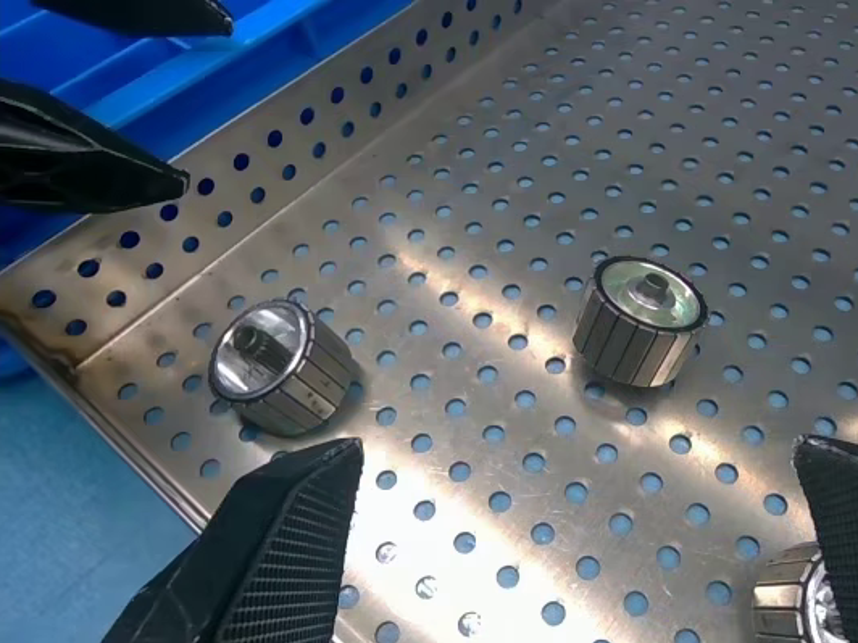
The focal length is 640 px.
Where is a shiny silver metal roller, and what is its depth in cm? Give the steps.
Pixel: (283, 369)
Edge pixels: (229, 325), (334, 411)
Size in pixels = √((334 - 229)² + (411 - 325)²) = 136 px
True size ≈ 4.3 cm
Depth = focal length · true size / size in pixels = 640 · 4.3 / 136 = 20.2 cm
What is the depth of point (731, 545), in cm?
19.1
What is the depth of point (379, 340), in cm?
23.2
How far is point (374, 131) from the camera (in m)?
0.286
